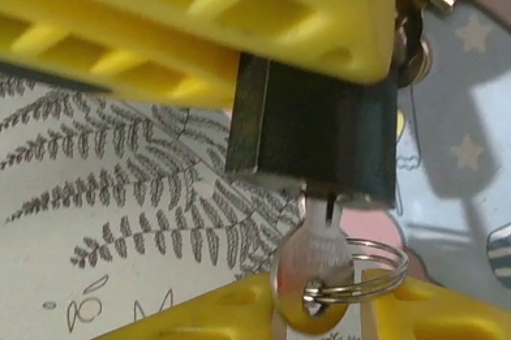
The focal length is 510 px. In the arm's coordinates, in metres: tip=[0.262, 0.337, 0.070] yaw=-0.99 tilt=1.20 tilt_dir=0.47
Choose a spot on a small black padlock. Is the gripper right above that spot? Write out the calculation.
Small black padlock: pixel (314, 129)
Going straight down, the gripper lands at: (324, 296)
Gap right in the picture ≈ -0.011 m
Gap up in the picture ≈ 0.009 m
Picture right, in the arm's axes = (cos(yaw), sin(yaw)) = (cos(-0.99), sin(-0.99)) = (0.549, -0.836)
Picture up, in the arm's axes = (-sin(yaw), cos(yaw)) = (0.836, 0.549)
Move = gap right · picture right + gap up · picture up = -0.011 · (0.549, -0.836) + 0.009 · (0.836, 0.549) = (0.001, 0.014) m
Target = tip + move = (0.262, 0.337) + (0.001, 0.014) = (0.263, 0.351) m
Distance to move = √(0.001² + 0.014²) = 0.014 m
Lined up (within 0.02 m)? 0.014 < 0.02, so yes
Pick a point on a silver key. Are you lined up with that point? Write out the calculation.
Silver key: pixel (314, 253)
Going straight down, the gripper lands at: (324, 296)
Gap right in the picture ≈ -0.007 m
Gap up in the picture ≈ -0.002 m
Picture right, in the arm's axes = (cos(yaw), sin(yaw)) = (cos(-0.99), sin(-0.99)) = (0.549, -0.836)
Picture up, in the arm's axes = (-sin(yaw), cos(yaw)) = (0.836, 0.549)
Move = gap right · picture right + gap up · picture up = -0.007 · (0.549, -0.836) + (-0.002) · (0.836, 0.549) = (-0.006, 0.005) m
Target = tip + move = (0.262, 0.337) + (-0.006, 0.005) = (0.256, 0.342) m
Distance to move = √((-0.006)² + 0.005²) = 0.008 m
Lined up (within 0.02 m)? 0.008 < 0.02, so yes
